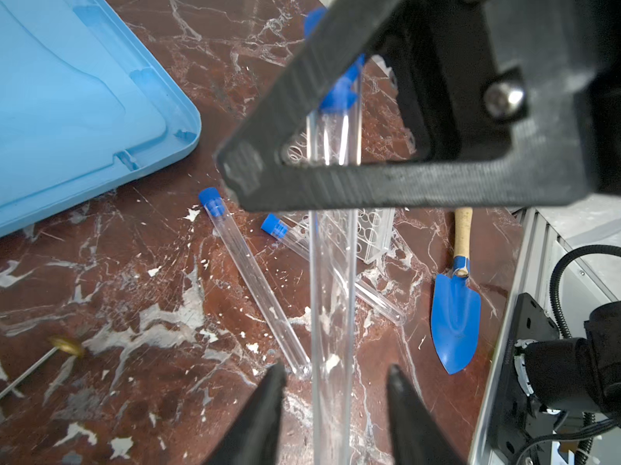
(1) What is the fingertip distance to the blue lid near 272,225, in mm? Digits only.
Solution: 156
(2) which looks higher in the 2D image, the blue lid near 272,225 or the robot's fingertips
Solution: the blue lid near 272,225
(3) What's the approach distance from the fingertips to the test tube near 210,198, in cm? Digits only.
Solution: 14.8
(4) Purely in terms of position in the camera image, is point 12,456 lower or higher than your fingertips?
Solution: lower
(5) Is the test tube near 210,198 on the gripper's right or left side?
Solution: left
